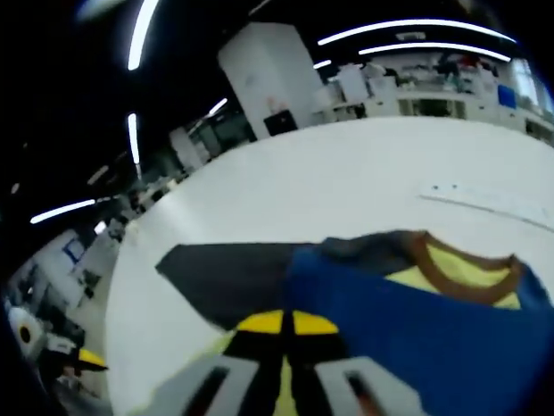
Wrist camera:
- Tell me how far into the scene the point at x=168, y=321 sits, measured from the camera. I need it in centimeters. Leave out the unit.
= 19.8
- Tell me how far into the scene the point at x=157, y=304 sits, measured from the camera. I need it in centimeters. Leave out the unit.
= 23.7
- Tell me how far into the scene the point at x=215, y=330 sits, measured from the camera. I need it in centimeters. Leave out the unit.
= 16.6
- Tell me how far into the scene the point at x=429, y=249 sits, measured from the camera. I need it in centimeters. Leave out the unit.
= 13.3
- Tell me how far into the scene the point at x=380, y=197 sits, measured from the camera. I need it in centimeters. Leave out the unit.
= 24.4
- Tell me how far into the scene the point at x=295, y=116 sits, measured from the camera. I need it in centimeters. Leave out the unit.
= 235.1
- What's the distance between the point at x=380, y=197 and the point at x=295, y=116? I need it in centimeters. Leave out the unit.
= 245.0
